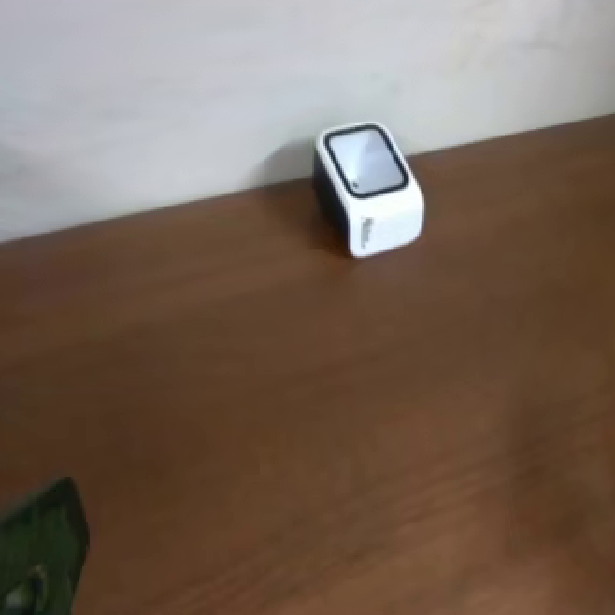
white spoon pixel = not in view
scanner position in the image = <371, 189>
